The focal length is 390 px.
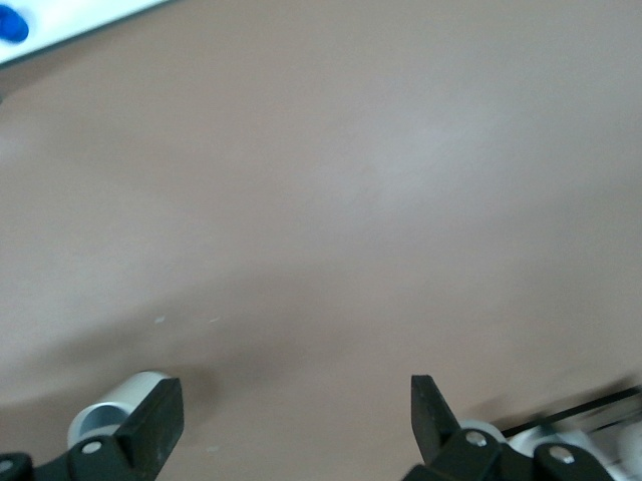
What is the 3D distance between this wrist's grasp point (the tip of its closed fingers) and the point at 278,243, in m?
0.333

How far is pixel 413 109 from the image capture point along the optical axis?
47.7cm

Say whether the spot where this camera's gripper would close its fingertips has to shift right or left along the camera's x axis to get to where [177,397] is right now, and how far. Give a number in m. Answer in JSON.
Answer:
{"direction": "left", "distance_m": 0.044}

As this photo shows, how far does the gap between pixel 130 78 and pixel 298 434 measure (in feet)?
1.636

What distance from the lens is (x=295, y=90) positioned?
18.77 inches

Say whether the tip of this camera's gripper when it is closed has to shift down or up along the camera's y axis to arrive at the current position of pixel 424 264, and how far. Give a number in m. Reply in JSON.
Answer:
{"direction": "up", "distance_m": 0.032}

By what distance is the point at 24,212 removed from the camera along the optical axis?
487mm

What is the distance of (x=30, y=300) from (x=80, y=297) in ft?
0.215

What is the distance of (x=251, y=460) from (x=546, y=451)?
0.493 m

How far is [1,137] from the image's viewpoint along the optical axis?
48.1 centimetres

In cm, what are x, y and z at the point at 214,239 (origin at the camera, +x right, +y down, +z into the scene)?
(-13.8, -0.3, 48.9)

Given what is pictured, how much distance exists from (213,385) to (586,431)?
485 millimetres

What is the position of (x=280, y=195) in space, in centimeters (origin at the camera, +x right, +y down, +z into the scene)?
(-5.4, -5.8, 48.5)

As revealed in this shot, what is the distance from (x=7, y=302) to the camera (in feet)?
1.624

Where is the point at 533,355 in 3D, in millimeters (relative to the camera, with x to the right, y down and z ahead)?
(268, 145, 493)

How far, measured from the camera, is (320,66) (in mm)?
475

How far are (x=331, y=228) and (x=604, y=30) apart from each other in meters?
0.412

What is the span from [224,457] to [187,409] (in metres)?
0.080

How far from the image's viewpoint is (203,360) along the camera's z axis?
498 millimetres

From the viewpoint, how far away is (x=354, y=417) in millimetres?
500

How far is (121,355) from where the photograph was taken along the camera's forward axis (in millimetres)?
498

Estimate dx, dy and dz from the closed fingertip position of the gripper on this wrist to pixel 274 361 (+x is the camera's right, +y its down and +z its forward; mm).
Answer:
(-52, 93, 333)
